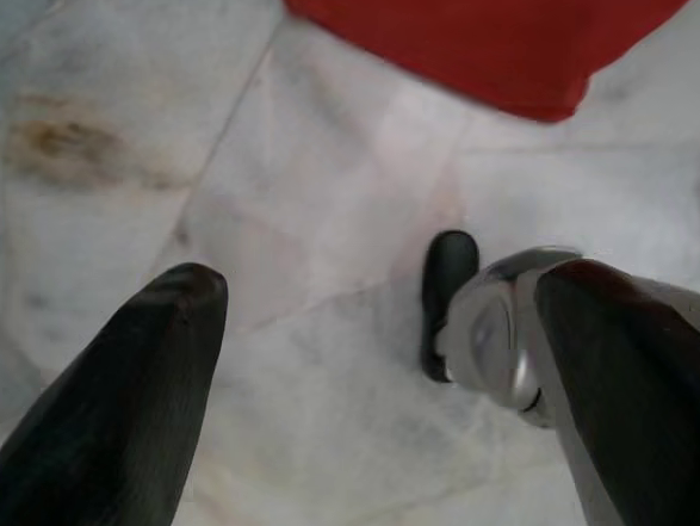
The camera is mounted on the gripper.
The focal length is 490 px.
In terms of distance to the camera, between point 541,328 and point 463,101 the larger belongs to point 463,101.
Between point 463,101 and point 420,62, the distance is 7.4 cm.
As far as I can tell, point 693,150 is 59.1 cm from the camera.
The camera sees point 420,62 at a depth of 55.9 cm.
The photo places point 185,48 at a depth of 60.2 cm.
